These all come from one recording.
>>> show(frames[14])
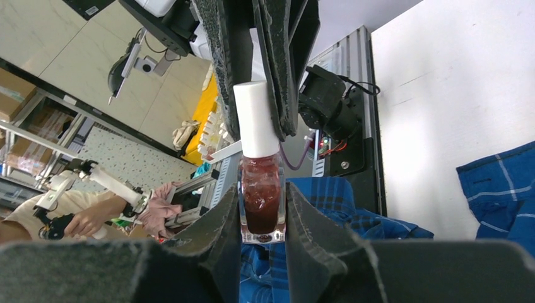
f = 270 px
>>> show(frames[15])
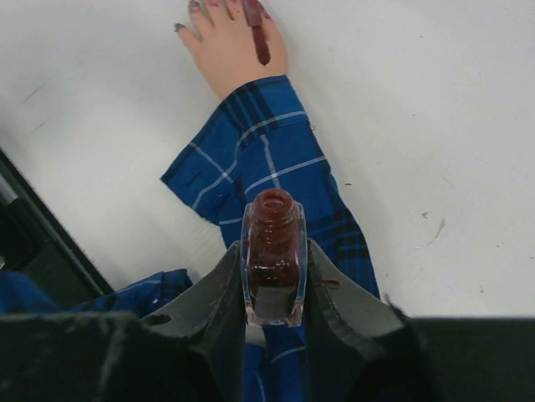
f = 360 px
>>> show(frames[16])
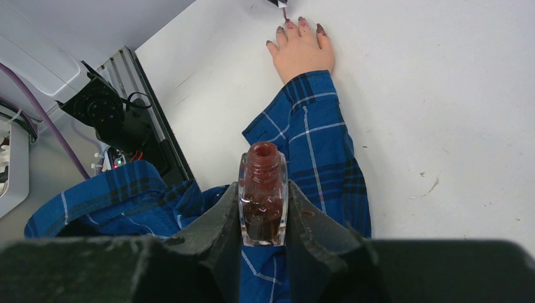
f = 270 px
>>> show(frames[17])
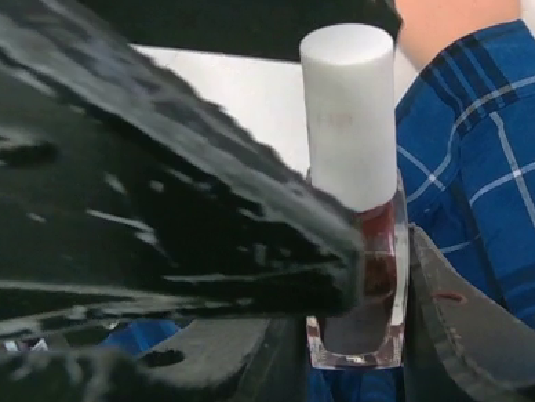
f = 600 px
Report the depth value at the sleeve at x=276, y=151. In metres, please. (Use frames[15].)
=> 0.28 m.
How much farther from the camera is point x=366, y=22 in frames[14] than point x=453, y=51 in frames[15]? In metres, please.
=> 0.33 m.
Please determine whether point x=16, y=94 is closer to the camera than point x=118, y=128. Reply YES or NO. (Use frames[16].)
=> NO.
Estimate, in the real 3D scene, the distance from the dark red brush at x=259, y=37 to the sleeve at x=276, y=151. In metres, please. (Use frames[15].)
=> 0.13 m.
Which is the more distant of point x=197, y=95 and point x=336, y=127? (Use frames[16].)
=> Point x=197, y=95.
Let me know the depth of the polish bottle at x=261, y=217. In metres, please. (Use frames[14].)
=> 0.11 m.
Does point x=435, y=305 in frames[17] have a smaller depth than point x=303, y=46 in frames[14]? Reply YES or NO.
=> YES.
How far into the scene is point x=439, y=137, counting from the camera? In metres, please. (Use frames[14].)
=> 0.38 m.
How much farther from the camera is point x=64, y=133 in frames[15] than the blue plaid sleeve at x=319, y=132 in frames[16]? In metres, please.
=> 0.08 m.
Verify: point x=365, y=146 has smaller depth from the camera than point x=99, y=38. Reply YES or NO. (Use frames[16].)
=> YES.
